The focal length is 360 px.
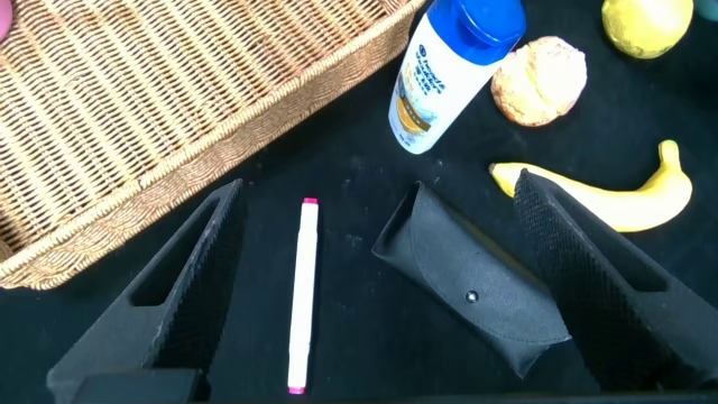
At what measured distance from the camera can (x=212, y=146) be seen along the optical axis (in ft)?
0.84

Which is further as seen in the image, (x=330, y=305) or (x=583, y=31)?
(x=583, y=31)

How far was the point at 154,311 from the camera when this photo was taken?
0.234 feet

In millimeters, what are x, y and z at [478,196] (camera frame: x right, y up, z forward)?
(115, 3, 327)

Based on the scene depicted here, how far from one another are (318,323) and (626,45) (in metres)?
0.39

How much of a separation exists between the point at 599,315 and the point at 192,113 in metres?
0.32

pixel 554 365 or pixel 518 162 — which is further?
pixel 518 162

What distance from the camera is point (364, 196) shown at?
0.32 meters

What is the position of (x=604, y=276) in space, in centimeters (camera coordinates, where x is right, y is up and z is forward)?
(5.6, -1.7, 8.0)

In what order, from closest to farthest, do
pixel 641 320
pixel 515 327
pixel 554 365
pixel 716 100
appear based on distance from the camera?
pixel 641 320 → pixel 515 327 → pixel 554 365 → pixel 716 100

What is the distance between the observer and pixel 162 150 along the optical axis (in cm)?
30.6

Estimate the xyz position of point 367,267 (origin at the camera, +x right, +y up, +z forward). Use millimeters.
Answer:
(13, -57, 308)

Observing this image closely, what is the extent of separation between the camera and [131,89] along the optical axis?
31.5cm

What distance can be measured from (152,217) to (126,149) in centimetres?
6.4

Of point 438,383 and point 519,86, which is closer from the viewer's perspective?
point 438,383

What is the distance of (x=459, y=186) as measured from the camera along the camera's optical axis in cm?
32.8

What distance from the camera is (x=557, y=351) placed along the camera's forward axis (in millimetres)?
304

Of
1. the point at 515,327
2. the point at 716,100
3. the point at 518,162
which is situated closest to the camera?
the point at 515,327

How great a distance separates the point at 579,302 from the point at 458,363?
236 millimetres

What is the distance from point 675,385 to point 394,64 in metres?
0.33

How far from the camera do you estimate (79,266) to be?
0.28m

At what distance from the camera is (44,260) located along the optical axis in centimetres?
24.3

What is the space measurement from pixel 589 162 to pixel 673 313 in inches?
12.75
